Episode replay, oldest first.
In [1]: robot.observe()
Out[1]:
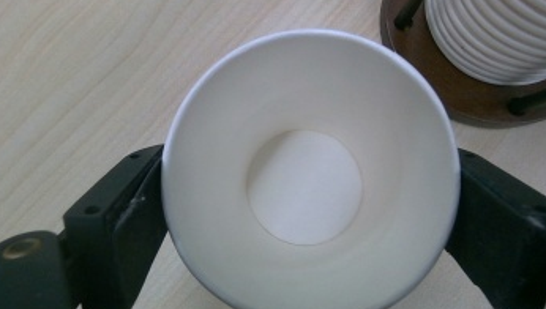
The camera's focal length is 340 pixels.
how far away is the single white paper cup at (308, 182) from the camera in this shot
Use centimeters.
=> 11.6cm
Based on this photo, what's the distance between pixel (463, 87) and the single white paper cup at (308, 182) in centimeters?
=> 9.7cm
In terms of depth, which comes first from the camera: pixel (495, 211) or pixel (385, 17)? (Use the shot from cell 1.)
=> Pixel (495, 211)
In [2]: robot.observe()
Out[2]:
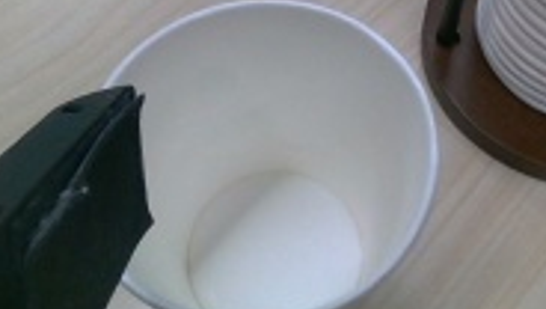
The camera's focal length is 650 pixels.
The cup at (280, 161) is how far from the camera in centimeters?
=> 21.1cm
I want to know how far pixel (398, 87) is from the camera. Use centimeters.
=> 14.4cm
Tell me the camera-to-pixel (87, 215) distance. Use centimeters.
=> 8.0cm
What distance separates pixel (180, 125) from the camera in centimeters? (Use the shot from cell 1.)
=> 8.1cm
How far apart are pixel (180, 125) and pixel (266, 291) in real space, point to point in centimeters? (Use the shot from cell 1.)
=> 4.6cm
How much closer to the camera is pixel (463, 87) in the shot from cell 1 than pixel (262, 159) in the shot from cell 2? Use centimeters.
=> 4.9cm
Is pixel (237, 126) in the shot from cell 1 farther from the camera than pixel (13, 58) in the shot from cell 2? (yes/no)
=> No
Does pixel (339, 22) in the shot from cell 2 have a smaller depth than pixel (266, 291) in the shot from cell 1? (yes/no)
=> No
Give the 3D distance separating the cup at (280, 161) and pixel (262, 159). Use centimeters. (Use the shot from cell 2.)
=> 0.6cm
